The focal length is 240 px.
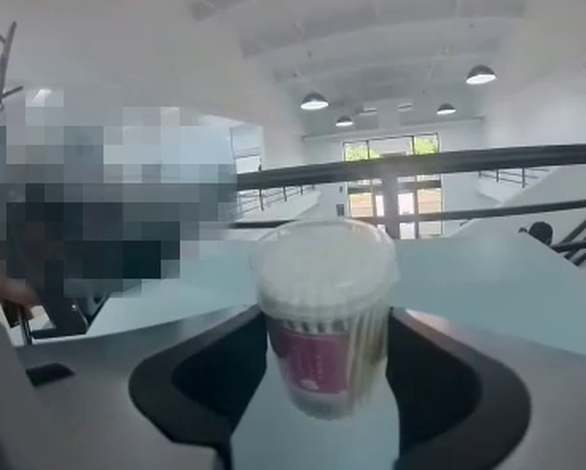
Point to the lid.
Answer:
(322, 255)

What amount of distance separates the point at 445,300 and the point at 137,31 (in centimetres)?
426.0

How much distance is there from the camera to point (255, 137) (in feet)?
18.428

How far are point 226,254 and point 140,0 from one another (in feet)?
12.610

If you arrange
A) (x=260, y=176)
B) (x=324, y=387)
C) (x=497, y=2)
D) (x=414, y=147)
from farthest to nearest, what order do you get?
(x=414, y=147)
(x=497, y=2)
(x=260, y=176)
(x=324, y=387)

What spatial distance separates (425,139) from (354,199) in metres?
2.644

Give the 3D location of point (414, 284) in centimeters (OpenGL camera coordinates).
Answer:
(26.1, -11.6, -48.7)

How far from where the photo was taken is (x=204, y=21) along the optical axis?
10.026 feet

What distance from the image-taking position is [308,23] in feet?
10.670

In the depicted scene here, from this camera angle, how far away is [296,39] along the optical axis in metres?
3.699

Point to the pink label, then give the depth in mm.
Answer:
(319, 364), 96 mm

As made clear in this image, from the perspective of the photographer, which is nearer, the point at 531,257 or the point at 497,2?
the point at 531,257

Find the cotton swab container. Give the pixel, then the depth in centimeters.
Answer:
(328, 324), 8.4 centimeters

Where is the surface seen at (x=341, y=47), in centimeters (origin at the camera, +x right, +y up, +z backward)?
(87.3, 373.3, -382.5)

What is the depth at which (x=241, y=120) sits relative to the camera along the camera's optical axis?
491.6 centimetres

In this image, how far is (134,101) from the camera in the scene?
2891 millimetres

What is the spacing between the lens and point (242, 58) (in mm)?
4124

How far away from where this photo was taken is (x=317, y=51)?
13.259 ft

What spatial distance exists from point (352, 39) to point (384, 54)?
0.841 meters

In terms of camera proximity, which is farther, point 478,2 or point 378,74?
point 378,74
